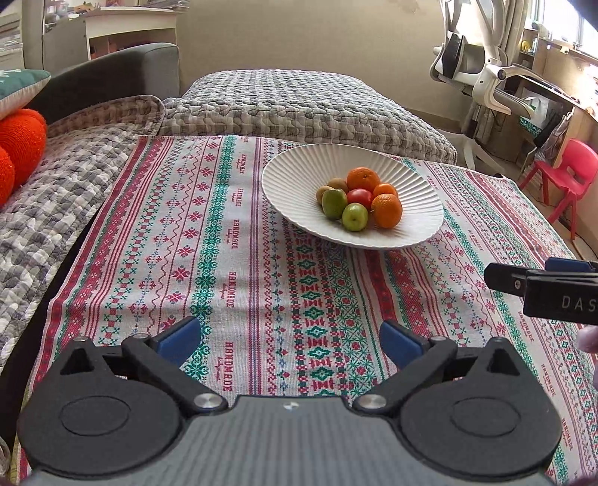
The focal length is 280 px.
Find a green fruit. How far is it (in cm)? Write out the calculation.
Location: (335, 198)
Opposite edges: (334, 188), (334, 220)
Size in pixels = 220 - 188 = 32 px
True size ≈ 3.3 cm
Depth = focal length · true size / size in pixels = 280 · 3.3 / 32 = 28.9 cm
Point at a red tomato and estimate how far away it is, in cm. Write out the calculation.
Location: (362, 196)
Opposite edges: (347, 193), (372, 202)
Size in pixels = √((372 - 347)² + (202 - 193)²) = 27 px
True size ≈ 2.8 cm
Depth = focal length · true size / size in pixels = 280 · 2.8 / 27 = 29.0 cm
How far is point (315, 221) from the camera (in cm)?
27.8
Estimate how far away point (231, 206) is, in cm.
31.4
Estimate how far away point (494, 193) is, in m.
0.44
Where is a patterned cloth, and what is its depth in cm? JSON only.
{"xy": [308, 107], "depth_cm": 45.3}
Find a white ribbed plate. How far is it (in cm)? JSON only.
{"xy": [291, 178], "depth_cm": 32.7}
